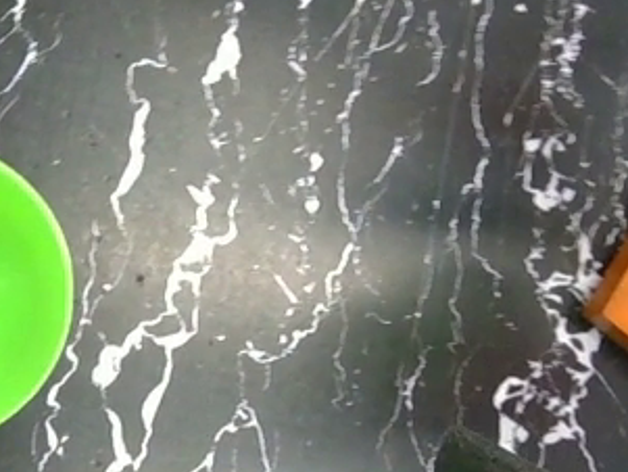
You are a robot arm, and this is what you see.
Operator: Camera distance of the spot at pixel column 136, row 387?
(A) 17.6cm (B) 38.3cm
Robot: (B)
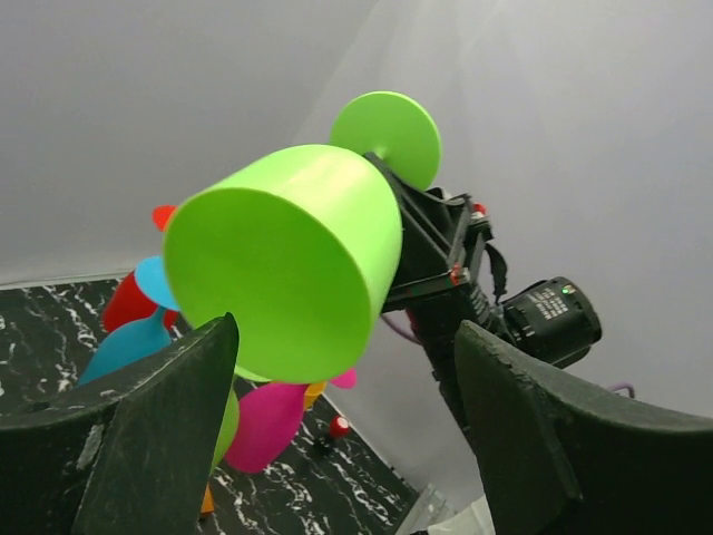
Operator: Camera distance of the spot at pixel column 694, row 210?
(A) 32.9cm (B) 64.5cm
Robot: (B)
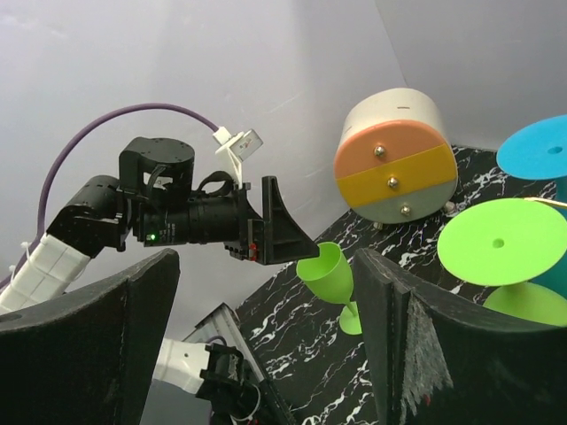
Operator: Camera distance of the spot at pixel column 437, row 409?
(A) 70.3cm (B) 7.7cm (C) 16.0cm (D) 33.6cm
Robot: (B)
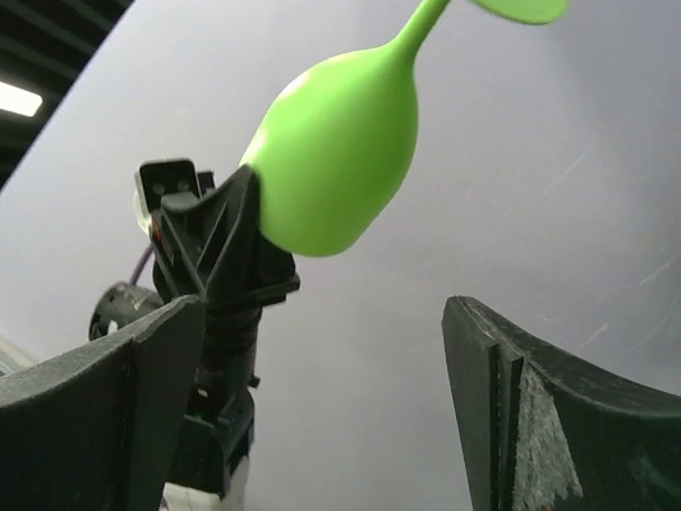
Operator: Camera distance of the spot at pixel column 182, row 82?
(A) 32.7cm (B) 69.9cm
Robot: (B)
